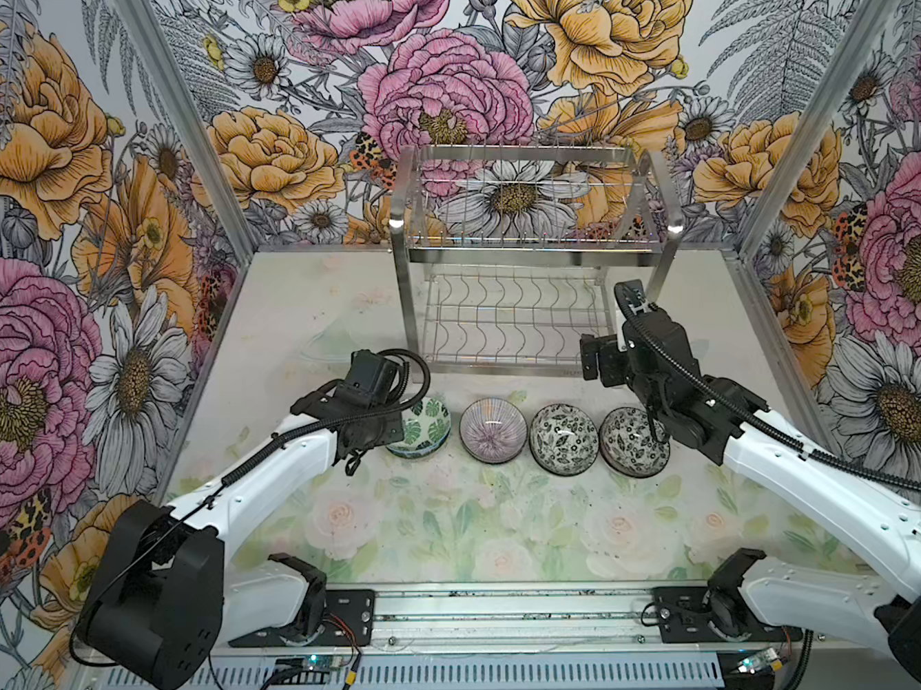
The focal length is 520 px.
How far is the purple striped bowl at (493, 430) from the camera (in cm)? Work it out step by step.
Edges: (468, 406), (518, 455)
Actual size ~ 11.7 cm
Size in pixels = sqrt((518 - 468)**2 + (455 - 406)**2) = 70 px
Distance = focal length * actual size / size in pixels = 520 * 11.7 / 70 = 86.9 cm
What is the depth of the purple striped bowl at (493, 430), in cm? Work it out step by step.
Edges: (469, 454), (517, 407)
Actual size ~ 11.3 cm
Size in pixels = sqrt((517 - 469)**2 + (454 - 407)**2) = 67 px
Distance = focal length * actual size / size in pixels = 520 * 11.3 / 67 = 87.7 cm
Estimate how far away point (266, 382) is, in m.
0.999
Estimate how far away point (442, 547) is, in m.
0.815
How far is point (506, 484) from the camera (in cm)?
88.4
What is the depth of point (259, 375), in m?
1.014
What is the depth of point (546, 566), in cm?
80.3
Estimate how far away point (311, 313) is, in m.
1.100
